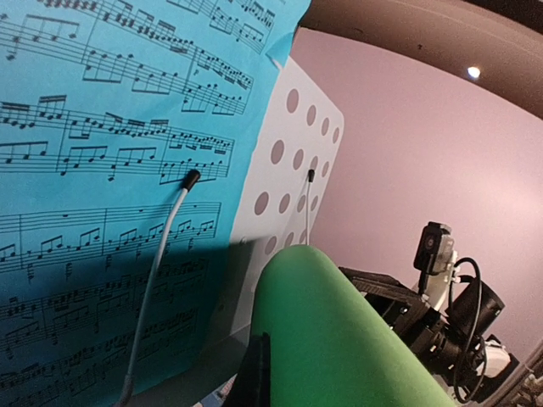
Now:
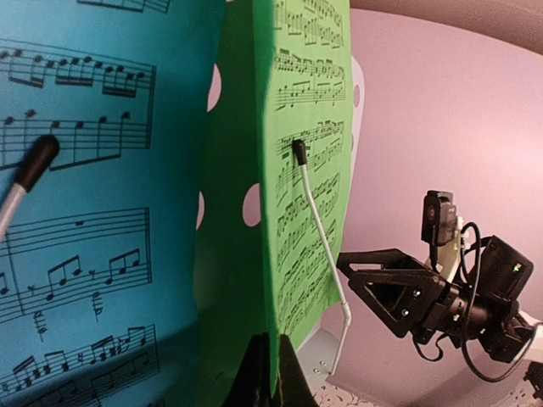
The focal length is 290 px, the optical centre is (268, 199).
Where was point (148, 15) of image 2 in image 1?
[235, 116]
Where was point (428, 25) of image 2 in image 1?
[427, 69]
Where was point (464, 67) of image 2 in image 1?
[452, 111]
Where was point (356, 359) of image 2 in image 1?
hidden
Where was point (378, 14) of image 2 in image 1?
[385, 52]
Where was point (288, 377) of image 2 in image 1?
on the gripper
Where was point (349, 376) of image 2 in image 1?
hidden
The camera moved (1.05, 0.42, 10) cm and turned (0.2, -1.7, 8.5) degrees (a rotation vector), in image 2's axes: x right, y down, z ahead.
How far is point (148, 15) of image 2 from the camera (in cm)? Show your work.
Same point in image 1: (235, 116)
Lens distortion: too large to triangulate
Depth by eye ≈ 6.0 cm
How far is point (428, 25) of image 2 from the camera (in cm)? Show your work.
Same point in image 1: (427, 69)
Lens distortion: too large to triangulate
Depth by eye ≈ 49.9 cm
